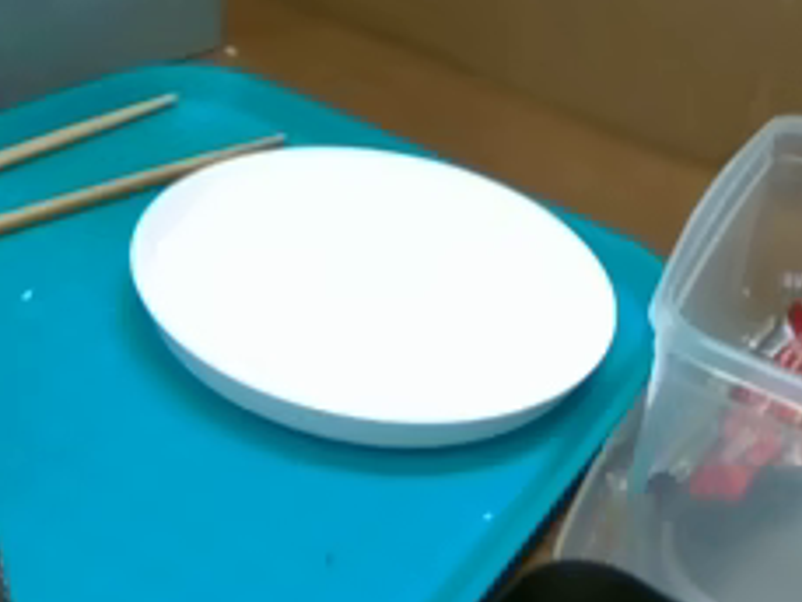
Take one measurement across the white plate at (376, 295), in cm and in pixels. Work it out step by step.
Actual span ≈ 18.0 cm
Edges: (130, 257), (610, 337)
Apparent span = √((610 − 130)² + (337 − 257)²) = 487 px
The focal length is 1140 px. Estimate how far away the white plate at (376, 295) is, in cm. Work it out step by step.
Distance = focal length × actual span / apparent span = 1140 × 18.0 / 487 = 42.1 cm
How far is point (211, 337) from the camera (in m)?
0.401
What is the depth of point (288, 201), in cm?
48.8
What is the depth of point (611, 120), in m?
0.677
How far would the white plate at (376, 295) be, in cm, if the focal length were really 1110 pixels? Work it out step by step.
Distance = focal length × actual span / apparent span = 1110 × 18.0 / 487 = 41.0 cm
